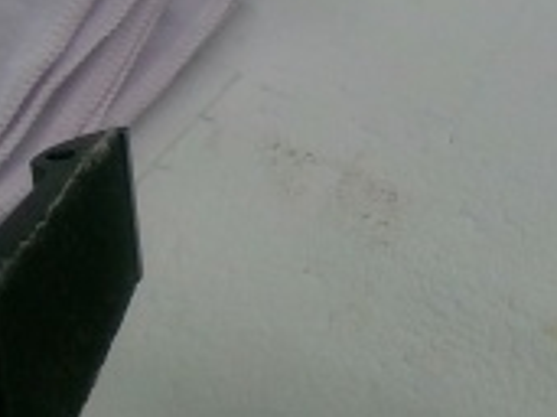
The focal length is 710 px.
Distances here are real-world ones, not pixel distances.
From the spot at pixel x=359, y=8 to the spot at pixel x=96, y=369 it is 205 millimetres.
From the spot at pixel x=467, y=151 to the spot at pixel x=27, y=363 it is 165 millimetres.
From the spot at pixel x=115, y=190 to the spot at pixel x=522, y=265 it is 125 millimetres.
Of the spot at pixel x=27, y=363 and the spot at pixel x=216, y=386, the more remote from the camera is the spot at pixel x=216, y=386.
